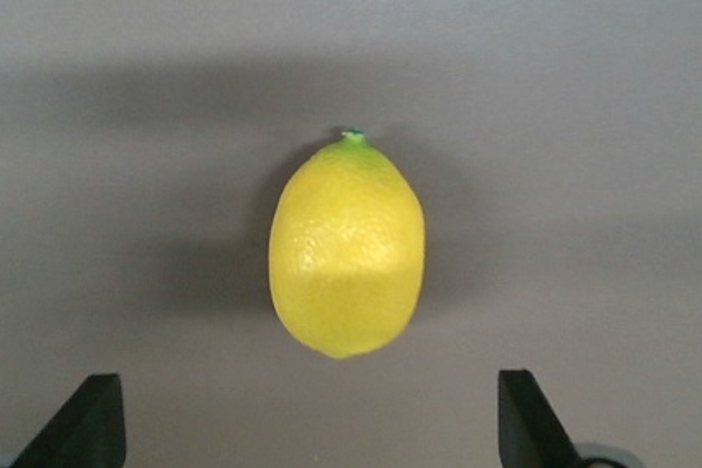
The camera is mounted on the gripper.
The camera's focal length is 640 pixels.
### Tell me whether the hand should shift up or down, as the wrist camera sees it, to point at the yellow lemon. Tell me briefly.
Should be up.

### How far in the gripper's pointing direction does the yellow lemon lie beyond the fingertips? Answer in m. A rough figure will do. Tell me briefly.
Roughly 0.06 m ahead of the tips.

